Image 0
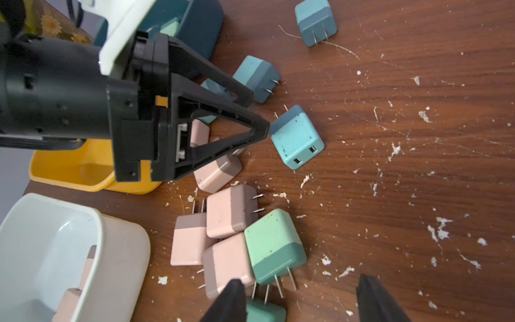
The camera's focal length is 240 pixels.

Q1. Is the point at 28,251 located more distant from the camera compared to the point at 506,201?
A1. Yes

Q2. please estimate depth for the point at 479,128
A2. 17.2 centimeters

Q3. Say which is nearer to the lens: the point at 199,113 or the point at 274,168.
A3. The point at 199,113

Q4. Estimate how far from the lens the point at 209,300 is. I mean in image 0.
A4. 25.4 centimeters

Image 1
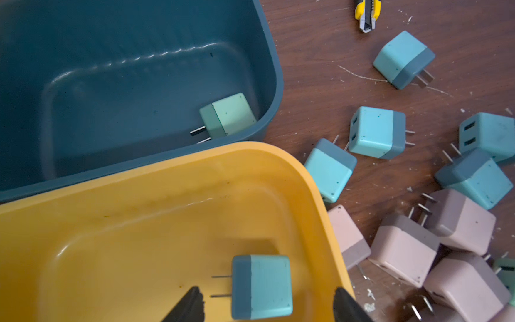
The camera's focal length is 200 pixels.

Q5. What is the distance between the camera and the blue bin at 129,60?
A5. 24.2 centimeters

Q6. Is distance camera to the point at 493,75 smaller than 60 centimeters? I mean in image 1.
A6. Yes

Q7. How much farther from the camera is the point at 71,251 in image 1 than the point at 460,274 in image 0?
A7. 2.6 centimeters

